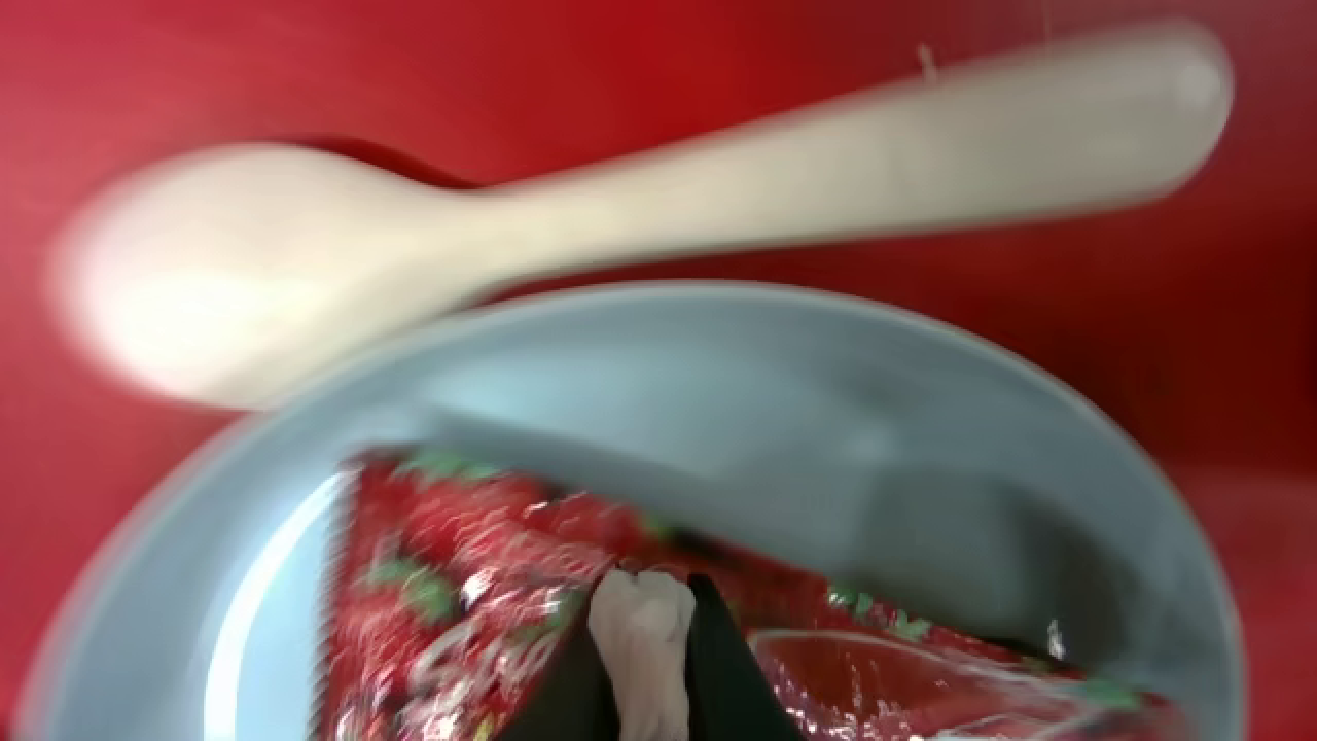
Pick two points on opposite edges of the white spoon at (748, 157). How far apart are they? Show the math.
Physical span: about 16.7 cm
Opposite edges: (68, 315), (1221, 49)
Span in pixels = sqrt((1221 - 68)^2 + (315 - 49)^2) = 1183 px
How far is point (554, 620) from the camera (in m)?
0.091
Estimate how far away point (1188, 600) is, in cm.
9.6
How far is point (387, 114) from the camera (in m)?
0.088
